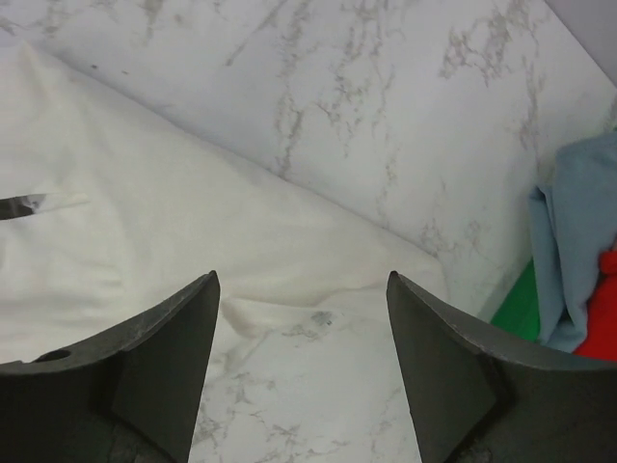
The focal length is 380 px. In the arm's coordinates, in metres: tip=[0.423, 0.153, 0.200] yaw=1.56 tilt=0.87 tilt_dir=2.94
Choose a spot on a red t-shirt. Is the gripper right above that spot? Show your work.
Red t-shirt: at (601, 342)
Going straight down, the gripper lands at: (257, 254)
Offset right in the picture ≈ 0.279 m
Offset up in the picture ≈ -0.074 m
Picture right, in the arm's axes = (cos(yaw), sin(yaw)) = (cos(1.56), sin(1.56)) = (0.011, 1.000)
Picture up, in the arm's axes = (-sin(yaw), cos(yaw)) = (-1.000, 0.011)
Move = offset right * picture right + offset up * picture up = 0.279 * (0.011, 1.000) + (-0.074) * (-1.000, 0.011) = (0.077, 0.278) m
Goal = tip + move = (0.423, 0.153) + (0.077, 0.278) = (0.500, 0.431) m
Length of the move = sqrt(0.077^2 + 0.278^2) = 0.288 m
Lined up (within 0.02 m)? 0.288 >= 0.02, so no
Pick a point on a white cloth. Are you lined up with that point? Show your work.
White cloth: at (157, 207)
Going straight down, the gripper lands at: (257, 254)
Offset right in the picture ≈ -0.080 m
Offset up in the picture ≈ 0.039 m
Picture right, in the arm's axes = (cos(yaw), sin(yaw)) = (cos(1.56), sin(1.56)) = (0.011, 1.000)
Picture up, in the arm's axes = (-sin(yaw), cos(yaw)) = (-1.000, 0.011)
Move = offset right * picture right + offset up * picture up = -0.080 * (0.011, 1.000) + 0.039 * (-1.000, 0.011) = (-0.040, -0.080) m
Goal = tip + move = (0.423, 0.153) + (-0.040, -0.080) = (0.383, 0.073) m
Length of the move = sqrt((-0.040)^2 + (-0.080)^2) = 0.089 m
Lined up (within 0.02 m)? 0.089 >= 0.02, so no
